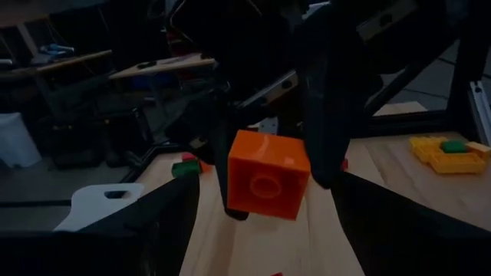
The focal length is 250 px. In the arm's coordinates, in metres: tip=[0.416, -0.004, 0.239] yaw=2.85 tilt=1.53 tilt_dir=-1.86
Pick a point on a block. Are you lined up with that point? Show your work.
Block: pixel (268, 176)
Going straight down, the gripper lands at: (270, 183)
Offset right in the image: about -0.001 m
Offset up in the image: about -0.012 m, after correcting for the viewing angle (in raw pixels, the point is above the landing spot)
Image right, in the arm's axes = (cos(yaw), sin(yaw)) = (cos(2.85), sin(2.85)) = (-0.958, 0.287)
Image up, in the arm's axes = (-sin(yaw), cos(yaw)) = (-0.287, -0.958)
Move = offset right * image right + offset up * image up = -0.001 * (-0.958, 0.287) + (-0.012) * (-0.287, -0.958) = (0.004, 0.011) m
New position = tip + move = (0.416, -0.004) + (0.004, 0.011) = (0.420, 0.007) m
Length of the move = sqrt(0.004^2 + 0.011^2) = 0.012 m
Lined up (within 0.02 m)? 0.012 < 0.02, so yes
